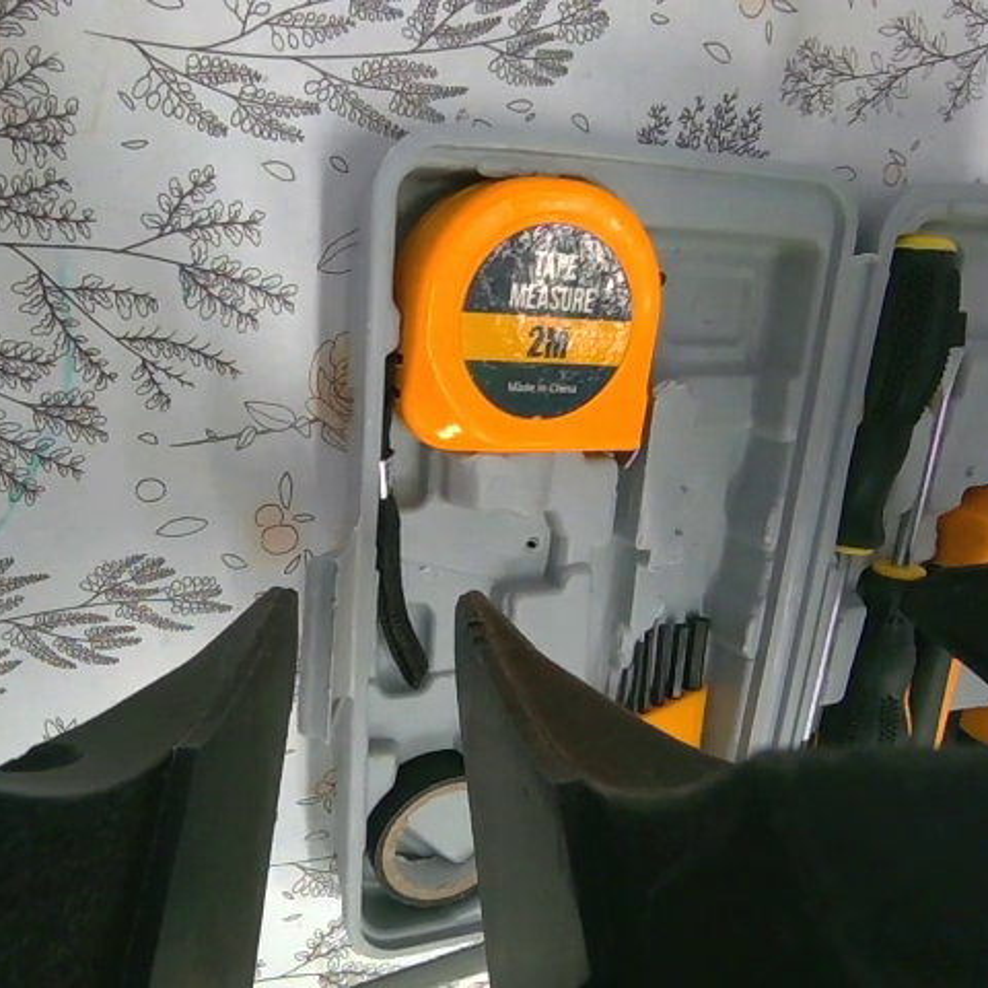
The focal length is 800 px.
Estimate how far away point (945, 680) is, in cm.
24.6
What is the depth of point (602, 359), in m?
0.179
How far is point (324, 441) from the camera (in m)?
0.188
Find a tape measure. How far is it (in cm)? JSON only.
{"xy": [525, 276], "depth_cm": 16.7}
